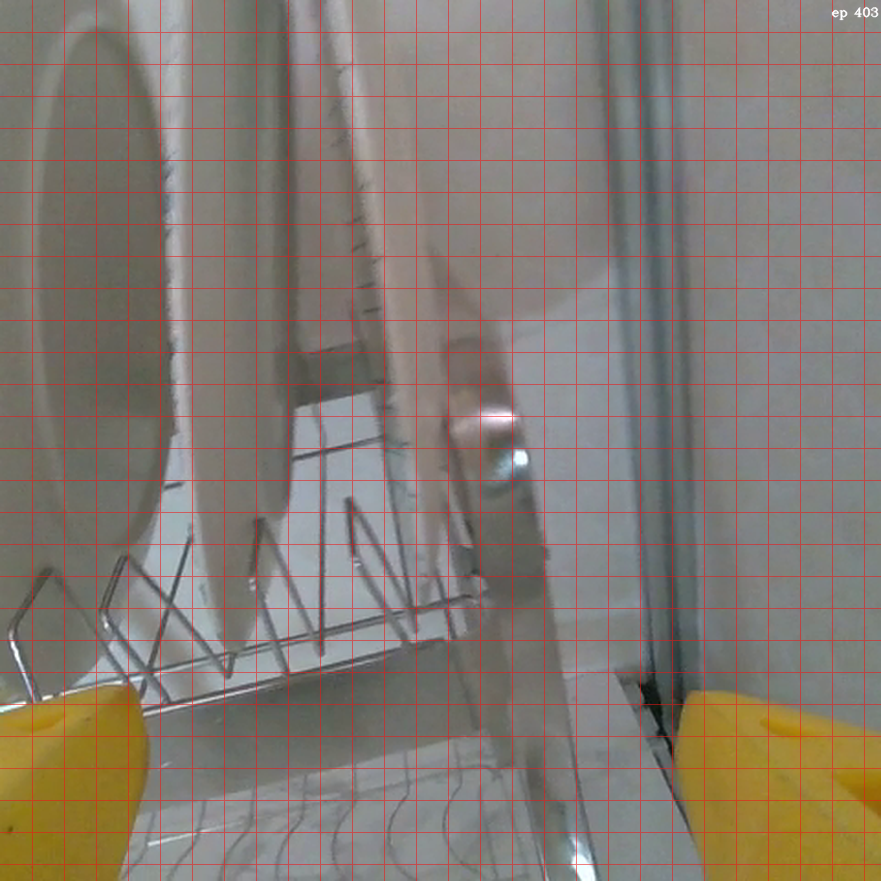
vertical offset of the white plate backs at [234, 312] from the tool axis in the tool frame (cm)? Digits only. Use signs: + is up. 3.5
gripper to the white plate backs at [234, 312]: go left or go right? left
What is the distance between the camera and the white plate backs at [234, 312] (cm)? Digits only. 14.7
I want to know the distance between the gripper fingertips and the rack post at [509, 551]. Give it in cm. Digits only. 11.8
